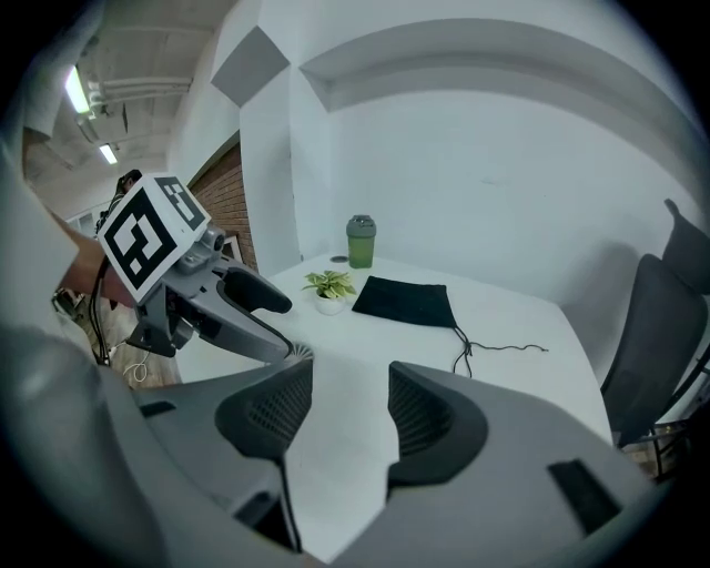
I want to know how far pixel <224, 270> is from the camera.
Looks like 0.15 meters.
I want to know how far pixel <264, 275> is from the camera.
Looks like 0.87 meters.
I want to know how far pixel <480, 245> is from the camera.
Looks like 0.44 meters.
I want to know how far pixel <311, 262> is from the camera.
Looks like 0.56 meters.
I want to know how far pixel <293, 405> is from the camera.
Looks like 0.07 meters.
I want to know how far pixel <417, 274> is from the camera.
Looks like 0.47 meters.
